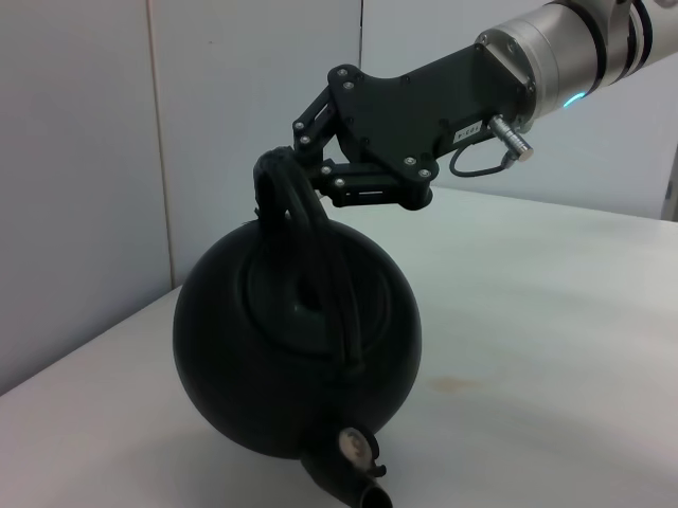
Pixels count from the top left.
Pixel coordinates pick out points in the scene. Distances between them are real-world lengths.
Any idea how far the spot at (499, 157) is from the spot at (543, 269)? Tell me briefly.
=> The distance is about 24.0 centimeters.
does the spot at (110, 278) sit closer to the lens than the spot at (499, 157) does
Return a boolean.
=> True
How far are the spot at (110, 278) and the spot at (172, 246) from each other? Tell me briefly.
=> roughly 7.5 centimeters
